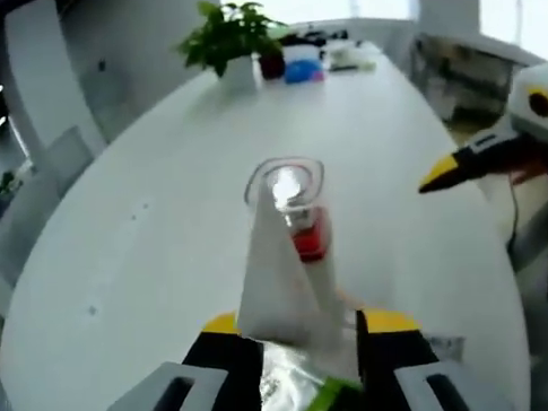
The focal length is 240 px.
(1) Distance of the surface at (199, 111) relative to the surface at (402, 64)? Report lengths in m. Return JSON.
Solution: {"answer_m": 1.87}
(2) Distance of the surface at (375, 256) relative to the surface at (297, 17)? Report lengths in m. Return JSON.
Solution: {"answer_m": 2.11}
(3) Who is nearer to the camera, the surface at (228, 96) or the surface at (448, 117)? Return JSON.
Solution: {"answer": "surface at (228, 96)"}
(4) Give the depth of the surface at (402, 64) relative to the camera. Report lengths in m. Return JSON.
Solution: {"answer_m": 1.62}
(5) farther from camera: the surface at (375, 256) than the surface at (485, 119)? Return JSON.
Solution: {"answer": false}
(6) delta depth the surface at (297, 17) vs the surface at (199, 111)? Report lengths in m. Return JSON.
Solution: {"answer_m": 0.82}
